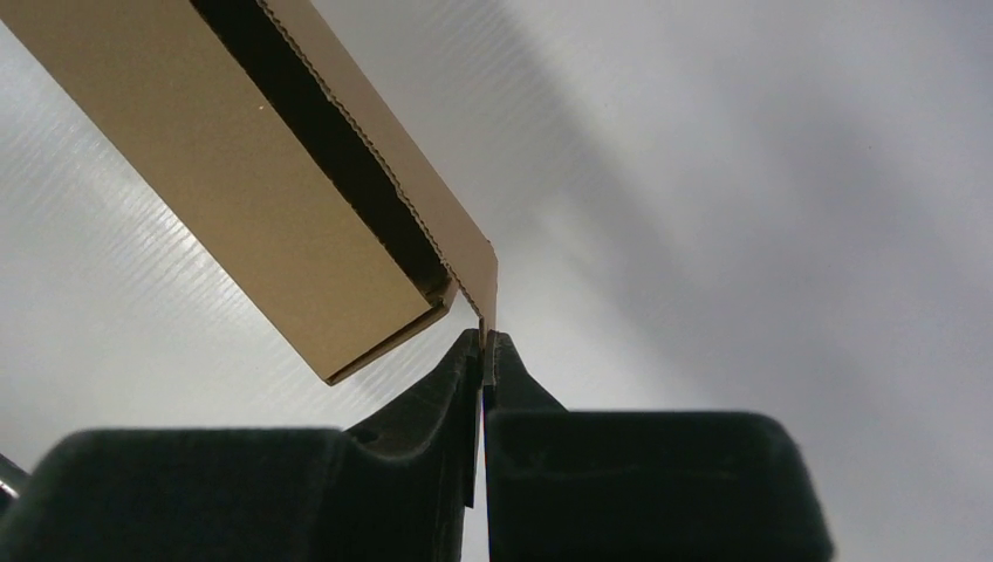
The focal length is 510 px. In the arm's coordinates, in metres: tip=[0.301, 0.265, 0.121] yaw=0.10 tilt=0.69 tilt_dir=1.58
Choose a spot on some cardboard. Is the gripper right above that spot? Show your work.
Cardboard: pixel (221, 88)
Where the gripper would land: (479, 274)
Error right in the image ≈ -0.072 m
Error up in the image ≈ 0.073 m
Image right, in the arm's axes = (cos(yaw), sin(yaw)) = (cos(0.10), sin(0.10)) = (0.995, 0.100)
Image up, in the arm's axes = (-sin(yaw), cos(yaw)) = (-0.100, 0.995)
Move = error right × image right + error up × image up = -0.072 × (0.995, 0.100) + 0.073 × (-0.100, 0.995) = (-0.079, 0.065) m
New position = tip + move = (0.301, 0.265) + (-0.079, 0.065) = (0.222, 0.330) m
Distance to move = √((-0.079)² + 0.065²) = 0.102 m
Lined up (within 0.02 m)? 0.102 ≥ 0.02, so no
